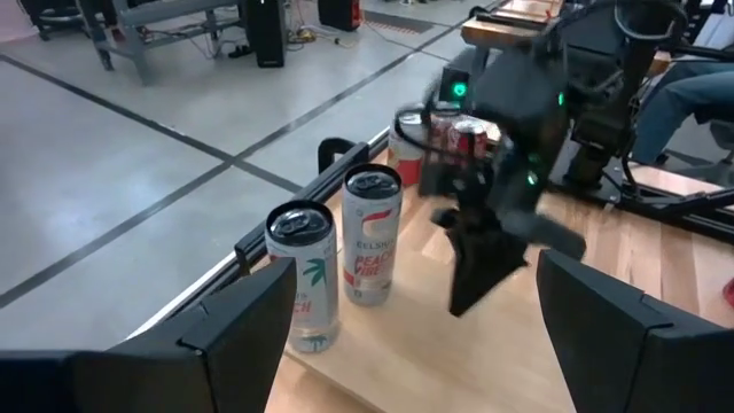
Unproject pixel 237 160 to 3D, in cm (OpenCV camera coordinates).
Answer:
(-81.6, -30.8, 230.6)

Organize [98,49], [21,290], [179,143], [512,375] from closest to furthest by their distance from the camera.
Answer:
[512,375]
[21,290]
[179,143]
[98,49]

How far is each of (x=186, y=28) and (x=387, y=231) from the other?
156.71 inches

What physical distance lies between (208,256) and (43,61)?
333.8 centimetres

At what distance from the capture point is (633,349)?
7.1 centimetres

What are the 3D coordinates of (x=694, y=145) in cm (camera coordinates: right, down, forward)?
(174.9, -34.6, 197.5)

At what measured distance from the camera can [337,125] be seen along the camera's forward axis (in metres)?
2.663

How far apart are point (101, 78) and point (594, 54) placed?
3.942m

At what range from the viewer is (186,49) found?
148.12 inches

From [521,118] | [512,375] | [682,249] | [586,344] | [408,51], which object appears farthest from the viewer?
[408,51]

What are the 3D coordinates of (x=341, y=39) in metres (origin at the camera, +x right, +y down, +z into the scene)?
(-0.315, -1.906, 4.153)

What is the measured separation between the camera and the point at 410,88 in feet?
10.502

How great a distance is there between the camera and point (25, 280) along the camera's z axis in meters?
1.557

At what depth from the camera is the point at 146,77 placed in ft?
10.307

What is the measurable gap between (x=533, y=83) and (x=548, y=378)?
0.942ft

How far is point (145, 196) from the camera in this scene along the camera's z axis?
6.561 ft

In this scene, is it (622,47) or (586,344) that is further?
(622,47)

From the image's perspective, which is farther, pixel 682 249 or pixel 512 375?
pixel 682 249

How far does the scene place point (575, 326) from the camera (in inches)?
3.44

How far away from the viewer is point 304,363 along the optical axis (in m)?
0.377

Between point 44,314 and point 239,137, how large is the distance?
4.798 feet

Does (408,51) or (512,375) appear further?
(408,51)

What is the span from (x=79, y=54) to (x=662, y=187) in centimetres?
471.0
